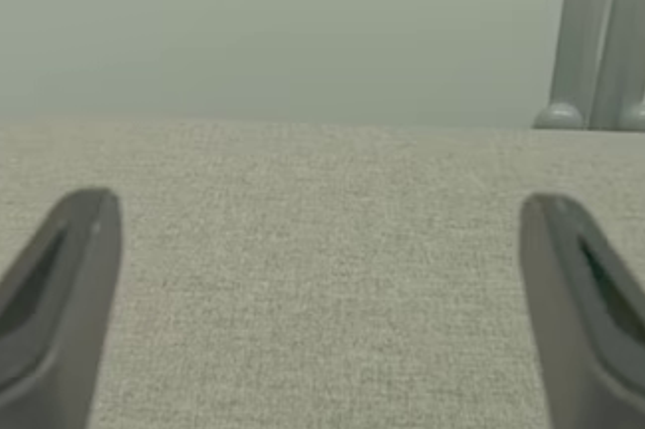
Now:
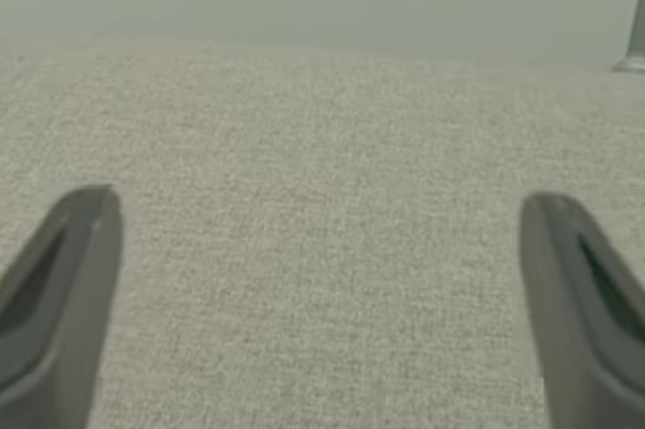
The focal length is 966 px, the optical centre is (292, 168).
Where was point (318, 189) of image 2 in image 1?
[226, 275]
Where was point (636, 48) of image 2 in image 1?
[557, 95]
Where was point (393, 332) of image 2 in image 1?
[301, 428]
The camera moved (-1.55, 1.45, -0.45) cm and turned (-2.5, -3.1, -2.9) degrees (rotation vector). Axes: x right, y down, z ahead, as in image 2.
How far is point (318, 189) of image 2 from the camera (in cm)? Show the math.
Match in image 1: (226, 275)
Lens distortion: small
Without the rotation = (226, 275) rotated by (2.5, 3.1, 2.9) degrees = (274, 230)
Disparity in x = 274 - 318 = -44 px
Pixels from centre = 274 - 292 = -18 px
Depth = (focal length × move right - pixels from centre × move ahead) / disparity = (966 × (-1.55) - (-18) × (-0.45)) / (-44) = (-1497.3 - 8.1) / (-44) = -1505.4 / (-44) = 34.2 cm
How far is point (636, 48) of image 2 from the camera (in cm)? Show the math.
Match in image 1: (557, 95)
Lens distortion: small
Without the rotation = (557, 95) rotated by (2.5, 3.1, 2.9) degrees = (620, 66)
Disparity in y = 66 - 48 = 18 px
Pixels from centre = 66 - 168 = -102 px
Depth = (focal length × move down - pixels from centre × move ahead) / disparity = (966 × 1.45 - (-102) × (-0.45)) / 18 = (1400.7 - 45.9) / 18 = 1354.8 / 18 = 75.3 cm
